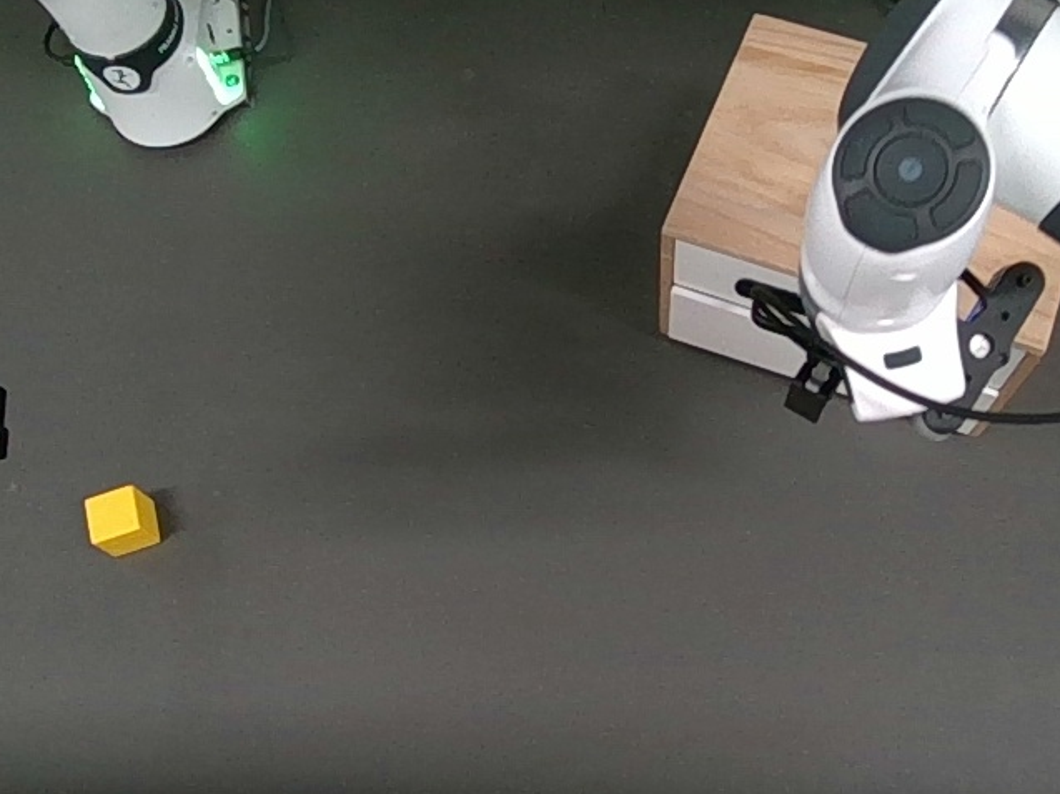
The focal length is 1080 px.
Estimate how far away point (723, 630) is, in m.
1.044
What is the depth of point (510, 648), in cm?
104.8
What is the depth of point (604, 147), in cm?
123.0
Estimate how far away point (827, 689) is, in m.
1.020
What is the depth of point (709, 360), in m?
1.134
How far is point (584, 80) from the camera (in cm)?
126.3
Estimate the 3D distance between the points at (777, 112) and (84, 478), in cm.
78.5
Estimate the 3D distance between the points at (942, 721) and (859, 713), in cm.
7.6
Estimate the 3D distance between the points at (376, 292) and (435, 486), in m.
0.238
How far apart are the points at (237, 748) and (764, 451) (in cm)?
58.7
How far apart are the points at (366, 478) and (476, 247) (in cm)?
28.8
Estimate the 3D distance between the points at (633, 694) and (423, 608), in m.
0.221
